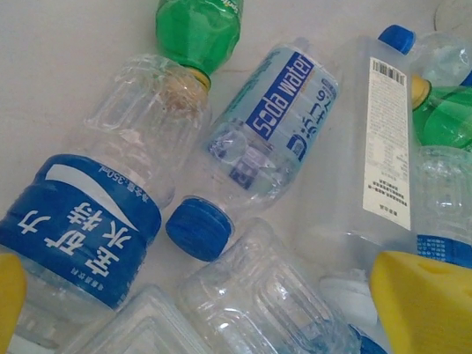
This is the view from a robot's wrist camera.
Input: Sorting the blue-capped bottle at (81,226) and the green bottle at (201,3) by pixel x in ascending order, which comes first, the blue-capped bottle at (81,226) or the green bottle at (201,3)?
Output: the blue-capped bottle
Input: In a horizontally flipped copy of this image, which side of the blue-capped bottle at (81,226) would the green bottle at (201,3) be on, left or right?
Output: left
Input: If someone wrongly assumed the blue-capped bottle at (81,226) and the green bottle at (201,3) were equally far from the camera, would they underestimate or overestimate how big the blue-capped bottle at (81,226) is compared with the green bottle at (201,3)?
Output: overestimate
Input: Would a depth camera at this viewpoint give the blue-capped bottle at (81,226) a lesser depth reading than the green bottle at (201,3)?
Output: yes
